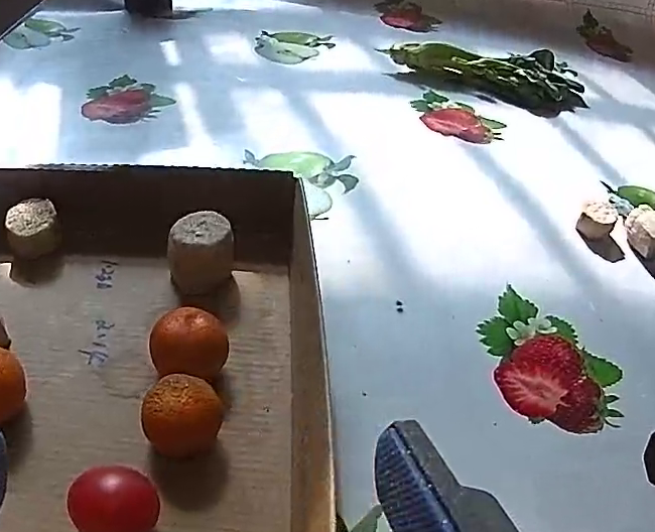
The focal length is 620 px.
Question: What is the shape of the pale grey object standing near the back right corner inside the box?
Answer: It is roughly cylindrical.

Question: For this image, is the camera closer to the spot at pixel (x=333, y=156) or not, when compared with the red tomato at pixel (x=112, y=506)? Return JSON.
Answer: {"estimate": false}

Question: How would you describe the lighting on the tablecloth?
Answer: Bright sunlight with streaks of shadow

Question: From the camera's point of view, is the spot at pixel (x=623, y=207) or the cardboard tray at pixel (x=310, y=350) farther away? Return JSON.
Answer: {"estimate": "spot at pixel (x=623, y=207)"}

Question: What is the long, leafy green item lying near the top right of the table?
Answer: A bunch of leafy greens

